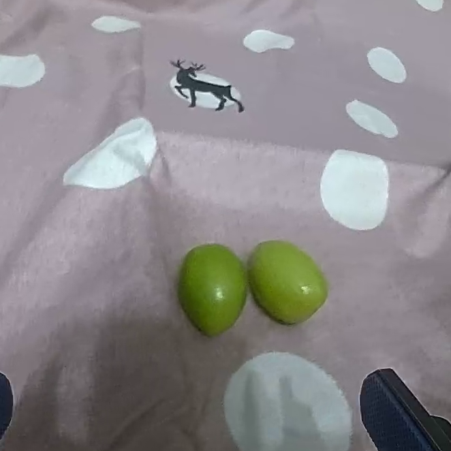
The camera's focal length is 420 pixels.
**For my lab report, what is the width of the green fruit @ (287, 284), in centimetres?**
About 4.6 cm across.

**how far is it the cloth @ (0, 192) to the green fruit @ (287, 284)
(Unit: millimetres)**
Straight line: 180 mm.

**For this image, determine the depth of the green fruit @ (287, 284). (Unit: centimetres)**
20.6 cm from the camera.

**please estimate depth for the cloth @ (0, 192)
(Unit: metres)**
0.243 m from the camera.

